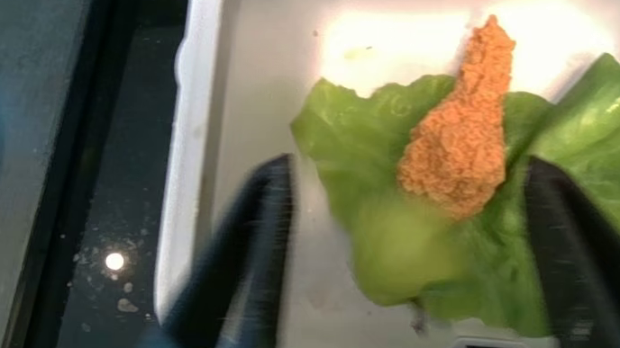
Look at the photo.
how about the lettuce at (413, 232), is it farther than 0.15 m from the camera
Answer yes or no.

Yes

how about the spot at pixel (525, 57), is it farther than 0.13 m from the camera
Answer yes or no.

Yes

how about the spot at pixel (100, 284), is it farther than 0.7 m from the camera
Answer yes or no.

No

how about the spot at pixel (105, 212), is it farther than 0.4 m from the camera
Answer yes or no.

No

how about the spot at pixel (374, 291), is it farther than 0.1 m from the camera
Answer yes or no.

Yes

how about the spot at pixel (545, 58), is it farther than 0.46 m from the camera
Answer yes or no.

No

